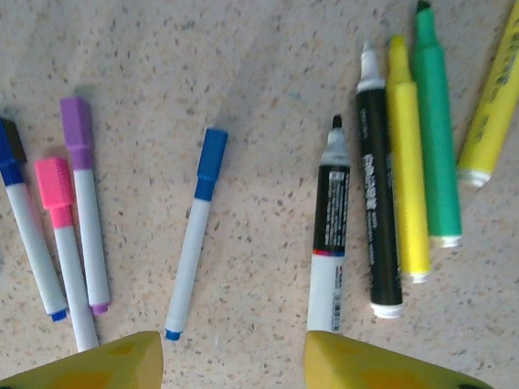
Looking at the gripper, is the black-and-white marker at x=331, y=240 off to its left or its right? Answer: Right.
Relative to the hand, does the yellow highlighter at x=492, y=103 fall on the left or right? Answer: Right.
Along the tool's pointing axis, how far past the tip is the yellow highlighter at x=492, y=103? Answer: 11.3 cm.
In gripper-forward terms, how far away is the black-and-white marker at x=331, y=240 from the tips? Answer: 8.2 cm.
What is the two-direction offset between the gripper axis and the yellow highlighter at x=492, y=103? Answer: Right by 12.8 cm / up by 4.5 cm.
